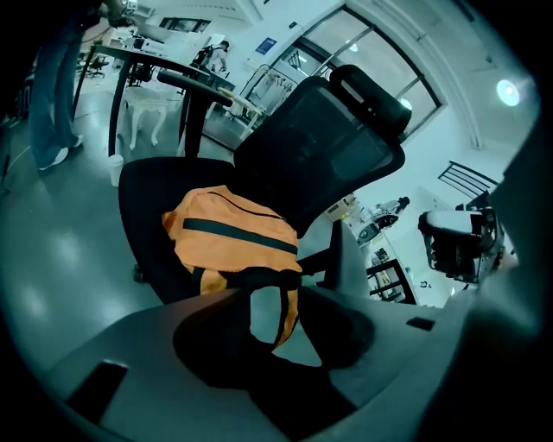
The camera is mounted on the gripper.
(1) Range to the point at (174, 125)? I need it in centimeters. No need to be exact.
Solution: The point at (174, 125) sits about 109 centimeters away.
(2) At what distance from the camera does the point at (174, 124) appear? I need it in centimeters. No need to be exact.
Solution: Around 109 centimeters.
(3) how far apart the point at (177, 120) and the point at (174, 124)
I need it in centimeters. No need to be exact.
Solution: My estimate is 17 centimeters.
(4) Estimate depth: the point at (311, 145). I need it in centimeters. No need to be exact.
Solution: It's 43 centimeters away.
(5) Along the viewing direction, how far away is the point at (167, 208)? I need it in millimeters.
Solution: Approximately 262 millimeters.
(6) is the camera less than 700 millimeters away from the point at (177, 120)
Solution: no
